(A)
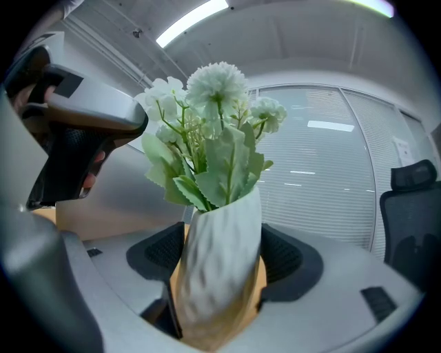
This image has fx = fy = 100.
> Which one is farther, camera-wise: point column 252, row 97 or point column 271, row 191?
point column 252, row 97
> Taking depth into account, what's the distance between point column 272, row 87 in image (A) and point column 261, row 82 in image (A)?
215 millimeters
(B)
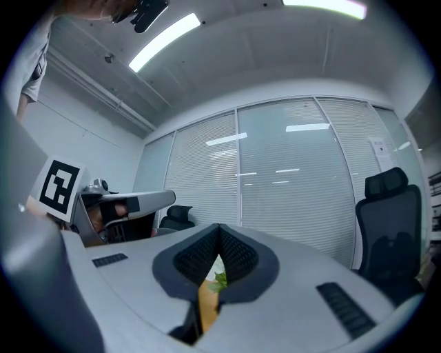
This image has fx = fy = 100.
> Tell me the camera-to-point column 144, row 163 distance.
1820 millimeters
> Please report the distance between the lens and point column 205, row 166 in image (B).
1182 millimeters
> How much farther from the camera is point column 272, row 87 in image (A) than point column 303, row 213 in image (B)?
306 millimeters
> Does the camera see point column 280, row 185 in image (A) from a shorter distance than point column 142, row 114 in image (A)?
no
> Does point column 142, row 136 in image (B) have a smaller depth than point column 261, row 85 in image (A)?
no
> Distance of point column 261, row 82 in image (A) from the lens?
1095 millimeters
